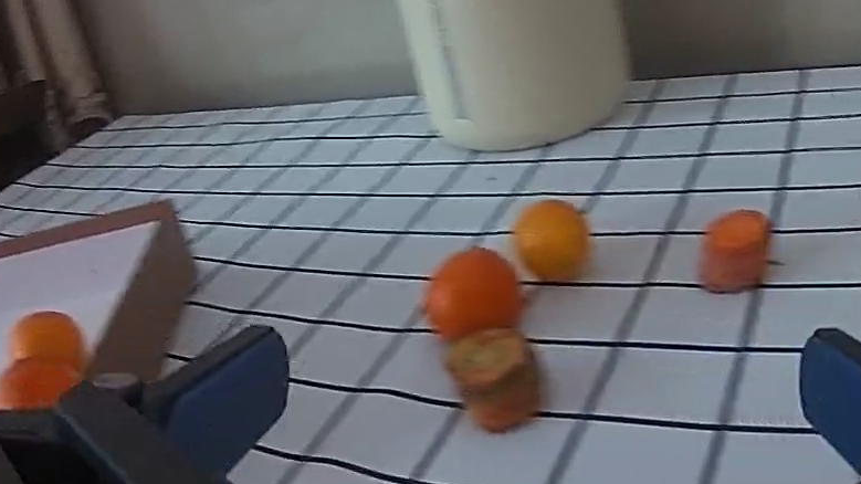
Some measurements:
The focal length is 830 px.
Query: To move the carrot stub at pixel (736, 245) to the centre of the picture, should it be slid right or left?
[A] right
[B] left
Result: B
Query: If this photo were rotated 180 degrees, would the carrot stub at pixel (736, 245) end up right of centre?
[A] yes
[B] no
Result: B
